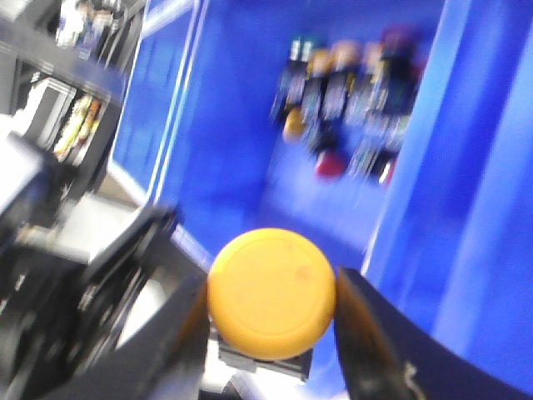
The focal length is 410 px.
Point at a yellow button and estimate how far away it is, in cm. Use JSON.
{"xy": [271, 283], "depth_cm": 11.7}
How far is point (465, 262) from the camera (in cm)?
18.2
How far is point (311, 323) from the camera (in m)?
0.112
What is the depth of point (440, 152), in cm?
21.6
